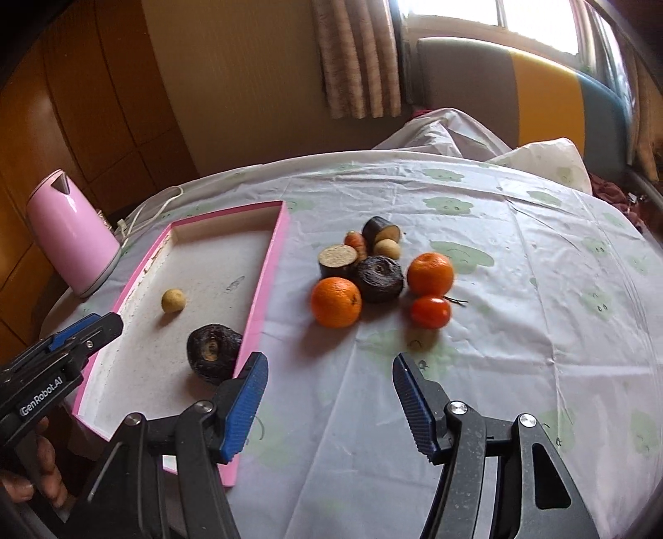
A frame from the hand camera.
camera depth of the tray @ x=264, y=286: 21.4 centimeters
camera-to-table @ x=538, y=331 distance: 15.9 centimeters
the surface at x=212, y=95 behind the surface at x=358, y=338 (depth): 86.0 centimeters
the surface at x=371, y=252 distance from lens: 24.2 centimeters
